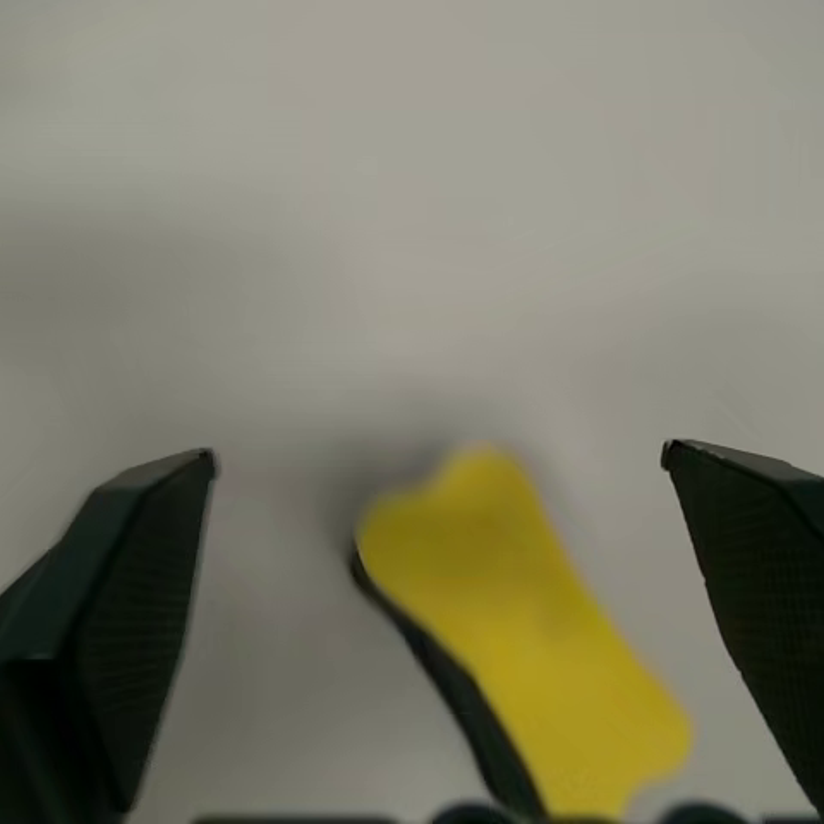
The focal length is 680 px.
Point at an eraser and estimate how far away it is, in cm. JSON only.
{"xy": [524, 636], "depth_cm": 13.3}
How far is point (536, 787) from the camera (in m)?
0.123
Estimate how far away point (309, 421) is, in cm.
14.6
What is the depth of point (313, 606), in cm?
12.4
